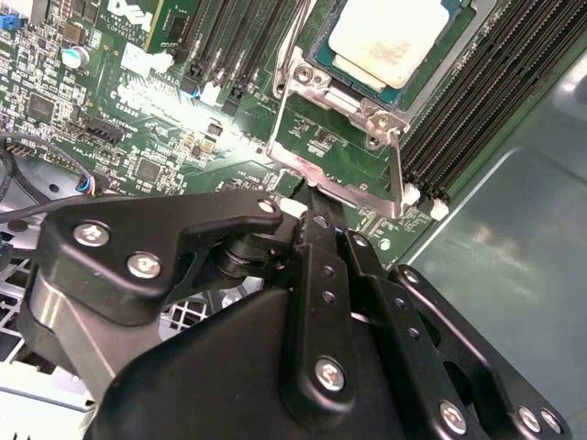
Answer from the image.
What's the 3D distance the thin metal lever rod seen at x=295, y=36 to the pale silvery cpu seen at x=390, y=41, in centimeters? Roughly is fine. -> roughly 4 centimeters
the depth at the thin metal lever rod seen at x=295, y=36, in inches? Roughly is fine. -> I'd estimate 7 inches.
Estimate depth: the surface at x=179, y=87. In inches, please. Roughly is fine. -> It's about 6 inches away.
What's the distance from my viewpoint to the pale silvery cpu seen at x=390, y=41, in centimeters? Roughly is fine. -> 16 centimeters from the camera.
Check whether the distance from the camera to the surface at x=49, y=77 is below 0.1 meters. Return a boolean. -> False
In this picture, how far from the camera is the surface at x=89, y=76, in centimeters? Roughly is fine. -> About 17 centimeters from the camera.
